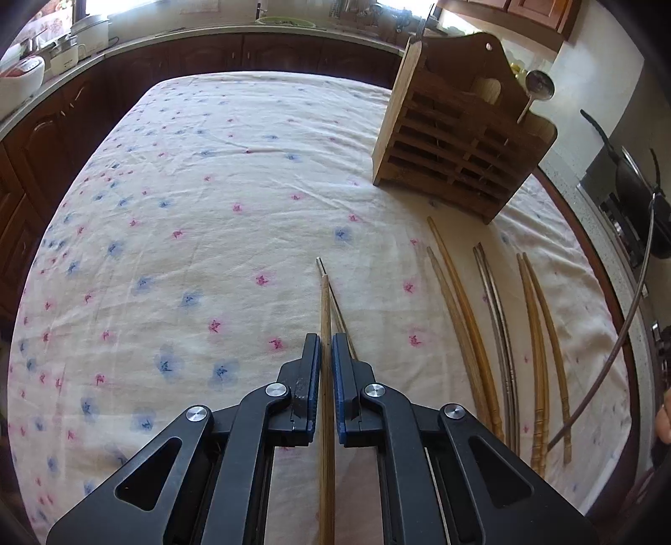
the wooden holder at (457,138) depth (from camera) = 172 millimeters.
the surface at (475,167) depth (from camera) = 189 millimeters.
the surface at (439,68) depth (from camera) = 161 millimeters.
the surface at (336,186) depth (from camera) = 213 millimeters.
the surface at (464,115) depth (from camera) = 152 millimeters.
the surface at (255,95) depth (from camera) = 298 millimeters.
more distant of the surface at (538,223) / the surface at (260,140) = The surface at (538,223).
